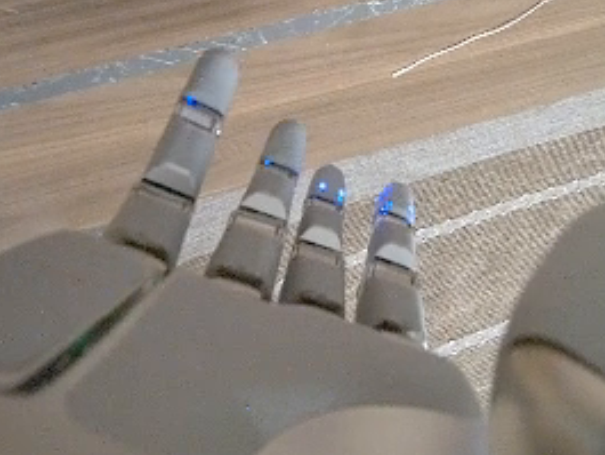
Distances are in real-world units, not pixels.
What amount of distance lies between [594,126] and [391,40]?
33.3 cm

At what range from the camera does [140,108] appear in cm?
32.2

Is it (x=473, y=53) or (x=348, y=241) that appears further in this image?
(x=348, y=241)

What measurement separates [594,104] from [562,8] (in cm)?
23.9

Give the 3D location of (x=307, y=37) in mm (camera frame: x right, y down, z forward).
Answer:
(4, -104, 292)

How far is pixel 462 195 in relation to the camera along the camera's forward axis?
1.669 feet

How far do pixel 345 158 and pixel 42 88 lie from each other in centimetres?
30.9

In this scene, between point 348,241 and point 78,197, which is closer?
point 78,197

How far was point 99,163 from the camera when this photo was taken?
15.20 inches

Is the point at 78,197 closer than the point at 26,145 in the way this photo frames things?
No

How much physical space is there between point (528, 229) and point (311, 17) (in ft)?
1.117

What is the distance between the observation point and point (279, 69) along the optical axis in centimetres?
31.8

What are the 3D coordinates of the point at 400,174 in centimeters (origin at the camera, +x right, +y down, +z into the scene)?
(10.3, -5.1, 51.3)

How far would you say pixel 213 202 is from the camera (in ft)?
1.706

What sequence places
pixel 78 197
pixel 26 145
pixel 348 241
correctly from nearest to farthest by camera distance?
pixel 26 145, pixel 78 197, pixel 348 241

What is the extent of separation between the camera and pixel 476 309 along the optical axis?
0.486 meters

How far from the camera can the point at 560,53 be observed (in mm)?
412

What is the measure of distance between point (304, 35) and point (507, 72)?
22.2 centimetres

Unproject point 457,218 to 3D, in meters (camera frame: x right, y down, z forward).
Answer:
(0.160, -0.009, 0.504)

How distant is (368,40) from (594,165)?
1.121 feet

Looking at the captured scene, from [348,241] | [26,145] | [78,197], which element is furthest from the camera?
[348,241]

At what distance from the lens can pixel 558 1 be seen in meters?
0.324

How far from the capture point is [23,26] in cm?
23.0
